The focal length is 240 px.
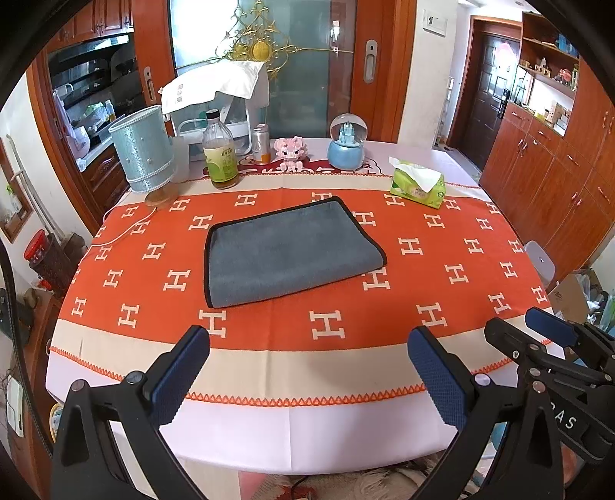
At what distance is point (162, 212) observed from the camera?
0.501 meters

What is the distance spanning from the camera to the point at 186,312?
1.126 ft

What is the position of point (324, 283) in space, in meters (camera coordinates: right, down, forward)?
(0.029, 0.036, 0.372)

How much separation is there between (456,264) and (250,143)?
63.4cm

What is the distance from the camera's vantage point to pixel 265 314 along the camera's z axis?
34.7 centimetres

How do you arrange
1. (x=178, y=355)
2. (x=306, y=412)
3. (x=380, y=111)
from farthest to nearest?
1. (x=380, y=111)
2. (x=306, y=412)
3. (x=178, y=355)

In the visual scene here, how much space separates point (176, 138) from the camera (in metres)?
0.513

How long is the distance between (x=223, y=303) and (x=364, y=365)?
223 mm

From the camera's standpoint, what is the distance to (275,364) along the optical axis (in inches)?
11.79

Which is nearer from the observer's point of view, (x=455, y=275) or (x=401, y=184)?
(x=455, y=275)

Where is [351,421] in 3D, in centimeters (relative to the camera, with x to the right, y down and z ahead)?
(5.9, 20.7, 25.0)

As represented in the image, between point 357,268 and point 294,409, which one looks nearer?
point 294,409

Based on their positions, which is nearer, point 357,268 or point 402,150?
point 357,268

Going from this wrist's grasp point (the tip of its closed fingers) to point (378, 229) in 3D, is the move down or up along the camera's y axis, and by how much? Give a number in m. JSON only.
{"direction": "up", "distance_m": 0.099}

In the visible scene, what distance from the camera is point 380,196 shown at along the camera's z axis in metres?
0.536

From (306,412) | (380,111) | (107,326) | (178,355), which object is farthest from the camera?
(380,111)

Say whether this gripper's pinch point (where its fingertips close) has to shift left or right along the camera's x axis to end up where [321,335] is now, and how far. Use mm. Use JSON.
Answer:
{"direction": "right", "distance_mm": 22}

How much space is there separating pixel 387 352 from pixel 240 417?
0.222m

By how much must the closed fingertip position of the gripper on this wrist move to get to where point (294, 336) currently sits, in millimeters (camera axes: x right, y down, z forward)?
(-17, 73, 196)

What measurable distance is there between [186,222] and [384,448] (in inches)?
21.81

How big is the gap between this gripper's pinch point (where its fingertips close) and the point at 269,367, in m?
0.205

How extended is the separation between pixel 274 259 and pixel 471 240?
440 millimetres

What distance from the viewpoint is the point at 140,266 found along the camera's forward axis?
39.9cm

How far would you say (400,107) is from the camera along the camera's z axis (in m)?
0.660

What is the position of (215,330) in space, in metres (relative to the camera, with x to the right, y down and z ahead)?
(-0.135, 0.105, 0.327)

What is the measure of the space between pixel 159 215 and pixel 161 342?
332 millimetres

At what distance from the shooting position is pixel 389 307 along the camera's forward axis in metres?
0.354
